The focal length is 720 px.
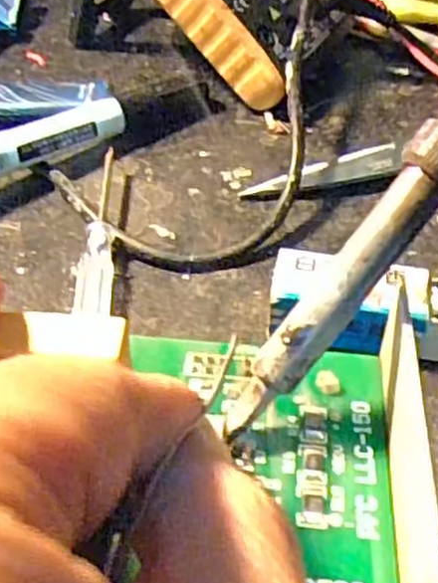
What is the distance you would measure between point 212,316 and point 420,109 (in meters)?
0.156

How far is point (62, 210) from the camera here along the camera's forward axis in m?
0.271

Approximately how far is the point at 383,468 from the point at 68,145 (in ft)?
0.659

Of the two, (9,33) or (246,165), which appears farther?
(9,33)

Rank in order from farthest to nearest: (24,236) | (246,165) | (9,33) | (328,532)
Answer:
(9,33)
(246,165)
(24,236)
(328,532)

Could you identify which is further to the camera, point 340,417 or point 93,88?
point 93,88

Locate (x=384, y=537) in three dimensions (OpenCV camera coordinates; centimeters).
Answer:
(2.6, 3.9, 11.4)

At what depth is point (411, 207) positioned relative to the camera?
11.8 cm

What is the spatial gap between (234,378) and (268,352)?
1.7 centimetres

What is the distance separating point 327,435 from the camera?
12.8cm

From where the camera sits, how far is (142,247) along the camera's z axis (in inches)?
9.83

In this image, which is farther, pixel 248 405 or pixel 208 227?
pixel 208 227

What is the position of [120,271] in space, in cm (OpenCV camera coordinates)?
(-3.4, -0.7, 24.7)

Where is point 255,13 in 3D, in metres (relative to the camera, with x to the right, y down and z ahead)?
(0.015, -0.116, 0.304)

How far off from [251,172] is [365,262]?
0.173 m

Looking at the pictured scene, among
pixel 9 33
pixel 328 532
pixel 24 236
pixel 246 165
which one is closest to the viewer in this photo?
pixel 328 532

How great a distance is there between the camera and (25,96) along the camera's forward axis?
311mm

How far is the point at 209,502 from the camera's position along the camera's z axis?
8.4 cm

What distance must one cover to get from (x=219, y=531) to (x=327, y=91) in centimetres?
28.4

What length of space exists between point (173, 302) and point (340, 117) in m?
0.132

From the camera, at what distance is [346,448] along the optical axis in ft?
0.413

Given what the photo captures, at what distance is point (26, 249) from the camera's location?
25.6 centimetres

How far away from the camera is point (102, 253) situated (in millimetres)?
240
